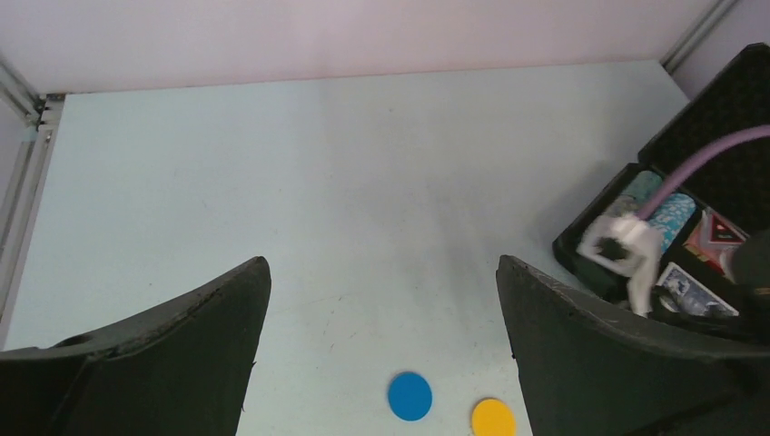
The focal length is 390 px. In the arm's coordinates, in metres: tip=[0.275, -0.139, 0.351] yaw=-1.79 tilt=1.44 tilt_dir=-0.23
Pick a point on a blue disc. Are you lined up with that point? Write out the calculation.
Blue disc: at (409, 395)
Where the gripper would land if lowered vertically: (350, 393)
Error right in the image: about 0.067 m
Error up in the image: about -0.001 m
Image right, in the arm's axes = (cos(yaw), sin(yaw)) = (cos(-1.79), sin(-1.79)) = (-0.217, -0.976)
Image up, in the arm's axes = (-sin(yaw), cos(yaw)) = (0.976, -0.217)
Move = error right * image right + error up * image up = 0.067 * (-0.217, -0.976) + (-0.001) * (0.976, -0.217) = (-0.016, -0.065) m
New position = tip + move = (0.275, -0.139) + (-0.016, -0.065) = (0.259, -0.204) m
Length of the move = sqrt((-0.016)^2 + (-0.065)^2) = 0.067 m
Lined up (within 0.02 m)? 0.067 >= 0.02, so no
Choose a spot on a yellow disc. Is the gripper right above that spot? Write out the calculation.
Yellow disc: at (490, 413)
Where the gripper would land if lowered vertically: (350, 393)
Error right in the image: about 0.159 m
Error up in the image: about -0.019 m
Image right, in the arm's axes = (cos(yaw), sin(yaw)) = (cos(-1.79), sin(-1.79)) = (-0.217, -0.976)
Image up, in the arm's axes = (-sin(yaw), cos(yaw)) = (0.976, -0.217)
Move = error right * image right + error up * image up = 0.159 * (-0.217, -0.976) + (-0.019) * (0.976, -0.217) = (-0.053, -0.151) m
New position = tip + move = (0.275, -0.139) + (-0.053, -0.151) = (0.222, -0.290) m
Length of the move = sqrt((-0.053)^2 + (-0.151)^2) = 0.160 m
Lined up (within 0.02 m)? 0.160 >= 0.02, so no
